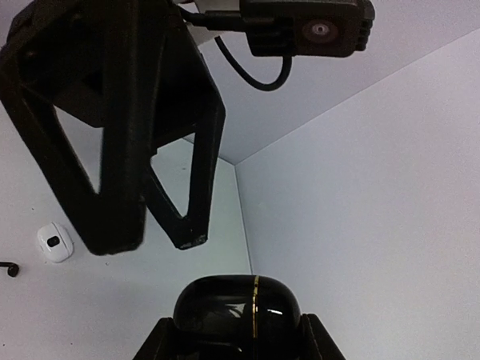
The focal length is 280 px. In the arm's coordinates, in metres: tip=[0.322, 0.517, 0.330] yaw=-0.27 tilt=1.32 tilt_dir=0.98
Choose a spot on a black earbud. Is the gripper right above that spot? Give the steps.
Black earbud: pixel (14, 268)
Spot straight below the gripper: (238, 332)
Error right in the image ≈ -0.064 m
Error up in the image ≈ 0.079 m
Image right, in the arm's axes = (cos(yaw), sin(yaw)) = (cos(-0.27), sin(-0.27)) = (0.964, -0.267)
Image up, in the arm's axes = (-sin(yaw), cos(yaw)) = (0.267, 0.964)
Move = error right × image right + error up × image up = -0.064 × (0.964, -0.267) + 0.079 × (0.267, 0.964) = (-0.041, 0.093) m
Target = tip + move = (0.322, 0.517) + (-0.041, 0.093) = (0.281, 0.610) m
Distance to move = √((-0.041)² + 0.093²) = 0.102 m
Lined up (within 0.02 m)? 0.102 ≥ 0.02, so no
